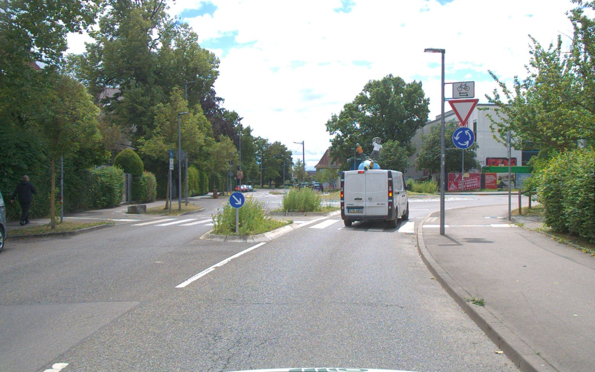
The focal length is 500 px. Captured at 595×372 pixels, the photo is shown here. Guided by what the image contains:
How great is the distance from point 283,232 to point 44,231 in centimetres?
747

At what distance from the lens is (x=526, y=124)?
1991 centimetres

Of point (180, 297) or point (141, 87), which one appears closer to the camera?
point (180, 297)

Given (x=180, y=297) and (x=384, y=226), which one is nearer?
(x=180, y=297)

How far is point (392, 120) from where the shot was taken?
70.9m

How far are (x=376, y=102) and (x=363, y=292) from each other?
66.2 meters

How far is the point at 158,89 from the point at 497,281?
148 feet

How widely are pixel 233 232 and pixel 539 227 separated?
9.37 meters

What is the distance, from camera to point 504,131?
22.1m

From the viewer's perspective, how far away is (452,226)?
56.4 feet

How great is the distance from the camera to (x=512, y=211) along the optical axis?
70.3 feet

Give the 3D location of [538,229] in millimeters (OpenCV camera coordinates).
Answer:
(6790, 1266, 14414)

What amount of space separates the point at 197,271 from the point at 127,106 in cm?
3961

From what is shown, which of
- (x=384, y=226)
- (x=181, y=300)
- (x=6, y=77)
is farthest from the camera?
(x=6, y=77)

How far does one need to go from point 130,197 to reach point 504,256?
31232 mm

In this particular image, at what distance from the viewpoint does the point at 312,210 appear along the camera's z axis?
24.0m

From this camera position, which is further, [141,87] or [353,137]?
[353,137]

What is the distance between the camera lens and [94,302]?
6347 mm

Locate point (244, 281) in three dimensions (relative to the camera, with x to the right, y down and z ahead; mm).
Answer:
(-914, 1469, 7869)

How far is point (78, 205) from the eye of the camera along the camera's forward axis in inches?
993

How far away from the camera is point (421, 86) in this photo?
7538cm

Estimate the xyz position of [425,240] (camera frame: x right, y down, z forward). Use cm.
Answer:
(314, 140, 1281)

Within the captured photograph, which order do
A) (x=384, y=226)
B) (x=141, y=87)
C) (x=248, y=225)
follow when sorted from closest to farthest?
1. (x=248, y=225)
2. (x=384, y=226)
3. (x=141, y=87)
